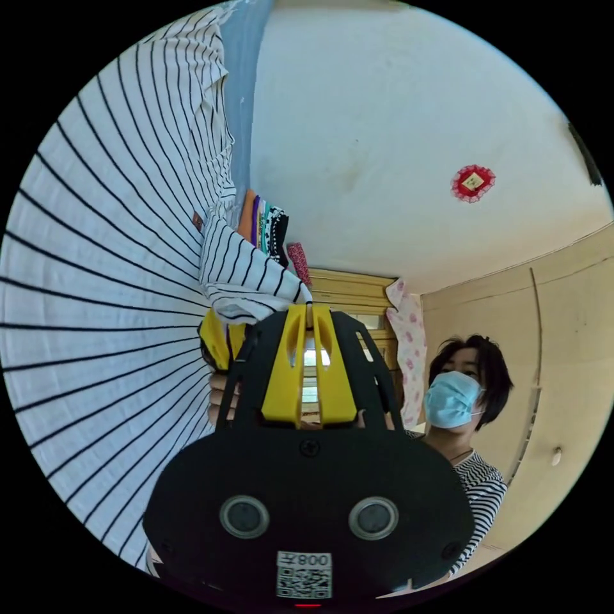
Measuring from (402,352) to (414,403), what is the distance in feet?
2.924

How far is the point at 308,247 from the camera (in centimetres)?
192.9

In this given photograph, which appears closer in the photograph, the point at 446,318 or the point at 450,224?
the point at 450,224

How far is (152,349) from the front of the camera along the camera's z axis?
246mm

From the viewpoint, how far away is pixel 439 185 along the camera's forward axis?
85.0 centimetres

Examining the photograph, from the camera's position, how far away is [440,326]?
2882mm

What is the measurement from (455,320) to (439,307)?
0.444 meters

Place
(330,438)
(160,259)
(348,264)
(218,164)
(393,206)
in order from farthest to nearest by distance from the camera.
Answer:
(348,264) → (393,206) → (218,164) → (160,259) → (330,438)

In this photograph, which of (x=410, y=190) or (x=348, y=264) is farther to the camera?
(x=348, y=264)

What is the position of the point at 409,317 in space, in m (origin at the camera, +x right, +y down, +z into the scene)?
(1.602, 0.073, 2.641)

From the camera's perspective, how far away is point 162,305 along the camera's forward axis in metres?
0.279

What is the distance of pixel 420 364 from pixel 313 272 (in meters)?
2.210

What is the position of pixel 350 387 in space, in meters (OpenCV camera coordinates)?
(0.017, 0.032, 0.071)

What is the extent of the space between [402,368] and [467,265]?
1.811m

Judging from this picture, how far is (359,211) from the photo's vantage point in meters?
1.298

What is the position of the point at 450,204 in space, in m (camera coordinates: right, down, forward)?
(1.107, -0.851, 0.990)

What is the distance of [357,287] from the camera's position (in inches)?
102.73

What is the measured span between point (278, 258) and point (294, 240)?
3.145 feet

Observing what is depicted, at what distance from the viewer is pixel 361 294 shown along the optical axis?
261.1cm

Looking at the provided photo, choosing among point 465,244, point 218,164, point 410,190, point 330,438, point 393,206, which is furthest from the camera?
point 465,244

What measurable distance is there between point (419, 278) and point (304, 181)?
2.597m

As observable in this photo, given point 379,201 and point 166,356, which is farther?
point 379,201

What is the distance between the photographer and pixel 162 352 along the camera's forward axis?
27.8 cm
